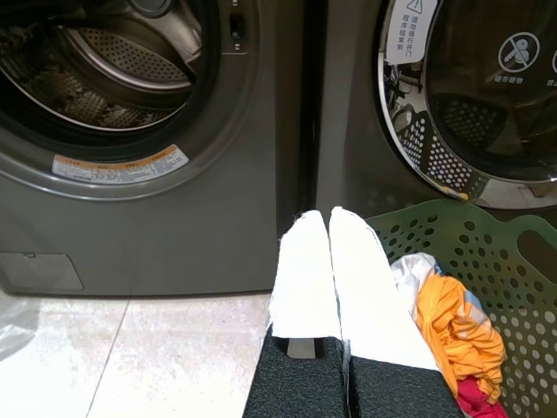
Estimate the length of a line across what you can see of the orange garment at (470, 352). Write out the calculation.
Actual size ~ 26.2 cm
Edge pixels: (430, 274), (495, 402)
Size in pixels = sqrt((495 - 430)**2 + (402 - 274)**2) = 144 px
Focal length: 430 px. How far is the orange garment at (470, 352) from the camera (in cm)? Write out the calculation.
Distance from the camera = focal length * actual size / size in pixels = 430 * 26.2 / 144 = 78.2 cm
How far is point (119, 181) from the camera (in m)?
0.75
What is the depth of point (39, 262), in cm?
84.2
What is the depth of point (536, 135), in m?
0.68
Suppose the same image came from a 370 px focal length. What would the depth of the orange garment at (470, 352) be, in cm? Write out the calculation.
Distance from the camera = focal length * actual size / size in pixels = 370 * 26.2 / 144 = 67.3 cm
